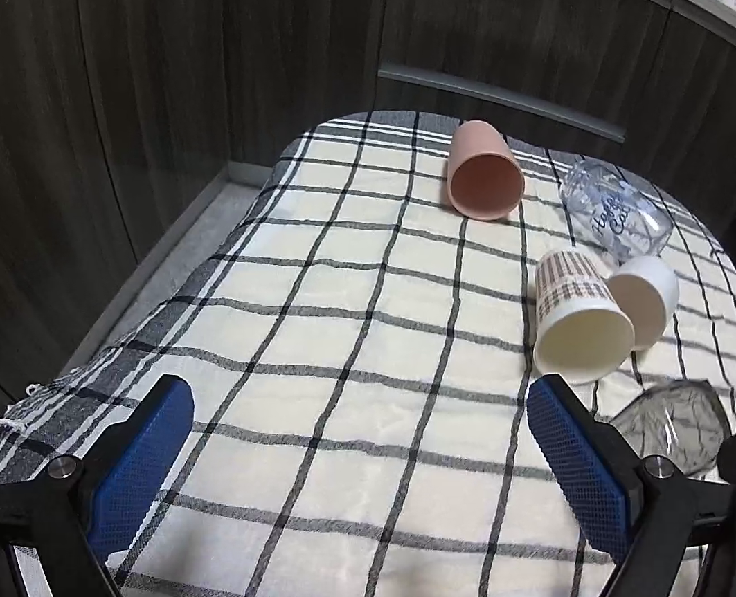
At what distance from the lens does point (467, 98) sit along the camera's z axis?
0.85m

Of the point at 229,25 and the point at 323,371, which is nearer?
the point at 323,371

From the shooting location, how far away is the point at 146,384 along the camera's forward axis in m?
0.23

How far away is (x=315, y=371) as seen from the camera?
0.906 ft

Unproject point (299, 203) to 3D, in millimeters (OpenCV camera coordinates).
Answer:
(-65, -90, 393)

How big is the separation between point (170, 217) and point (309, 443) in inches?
32.52

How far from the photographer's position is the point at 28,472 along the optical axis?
15.3 cm

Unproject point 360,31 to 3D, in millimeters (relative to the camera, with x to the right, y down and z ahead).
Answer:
(-15, -572, 785)

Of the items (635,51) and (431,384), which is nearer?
(431,384)

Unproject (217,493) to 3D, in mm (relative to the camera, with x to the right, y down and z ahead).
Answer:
(-82, 110, 208)

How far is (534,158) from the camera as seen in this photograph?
511mm

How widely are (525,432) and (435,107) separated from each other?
31.94 inches

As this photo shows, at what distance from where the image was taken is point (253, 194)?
1.15m

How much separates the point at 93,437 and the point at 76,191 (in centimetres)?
56.2

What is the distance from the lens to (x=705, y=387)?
7.15 inches

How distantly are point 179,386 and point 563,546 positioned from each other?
236 millimetres

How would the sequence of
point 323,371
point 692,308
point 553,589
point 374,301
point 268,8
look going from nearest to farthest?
1. point 553,589
2. point 323,371
3. point 374,301
4. point 692,308
5. point 268,8

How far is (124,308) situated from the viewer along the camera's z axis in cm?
80.4

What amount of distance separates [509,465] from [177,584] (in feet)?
0.67

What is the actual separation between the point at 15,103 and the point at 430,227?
558mm

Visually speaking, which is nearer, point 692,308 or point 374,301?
point 374,301

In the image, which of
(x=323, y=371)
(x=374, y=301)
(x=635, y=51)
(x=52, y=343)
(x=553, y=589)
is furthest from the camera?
(x=635, y=51)

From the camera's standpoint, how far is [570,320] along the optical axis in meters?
0.25
